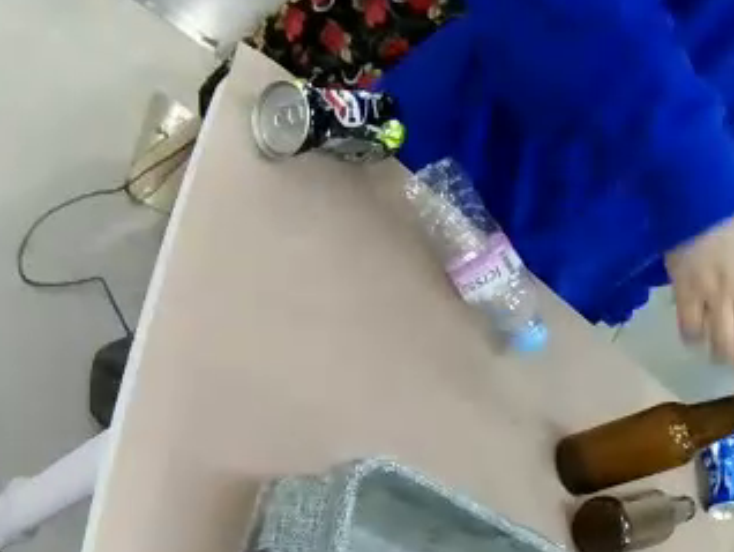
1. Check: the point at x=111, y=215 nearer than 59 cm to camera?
No
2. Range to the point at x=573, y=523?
65.2 cm
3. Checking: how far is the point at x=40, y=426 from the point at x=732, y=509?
97.8 cm
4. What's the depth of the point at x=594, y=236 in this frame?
77.6 cm
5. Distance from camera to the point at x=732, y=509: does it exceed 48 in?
No
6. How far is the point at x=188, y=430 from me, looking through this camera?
43.3 cm
